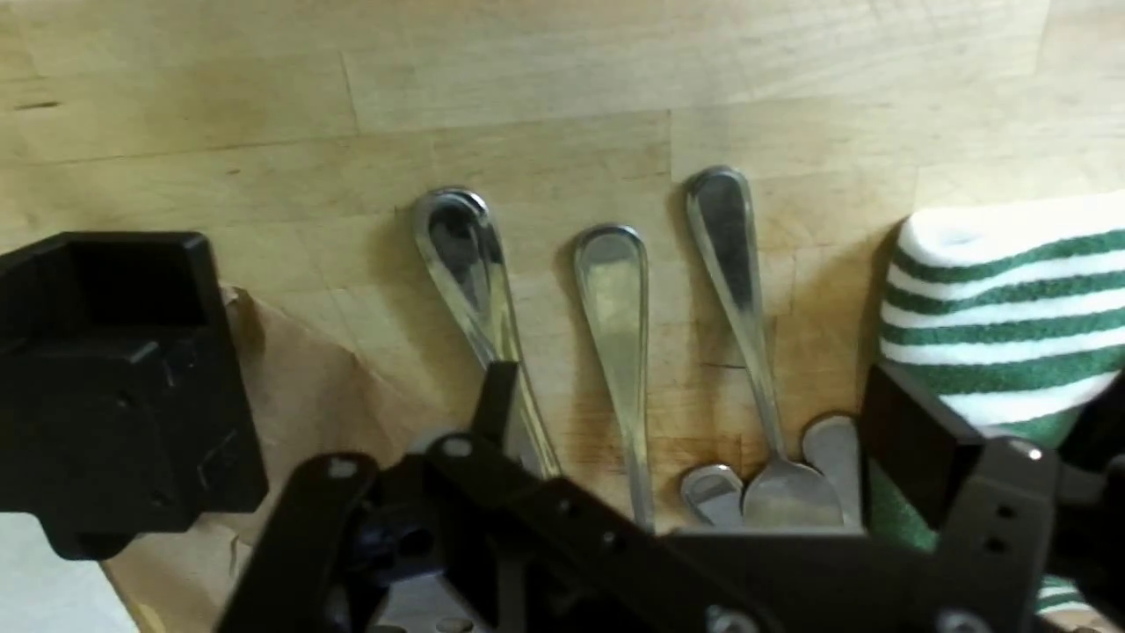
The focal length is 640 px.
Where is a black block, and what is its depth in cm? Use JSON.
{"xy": [133, 379], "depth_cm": 16.9}
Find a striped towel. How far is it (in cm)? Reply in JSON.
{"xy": [1011, 317], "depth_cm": 19.4}
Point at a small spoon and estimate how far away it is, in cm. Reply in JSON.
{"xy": [739, 256], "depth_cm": 20.3}
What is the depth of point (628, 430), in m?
0.232
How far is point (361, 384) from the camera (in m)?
0.220
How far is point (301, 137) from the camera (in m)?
0.188
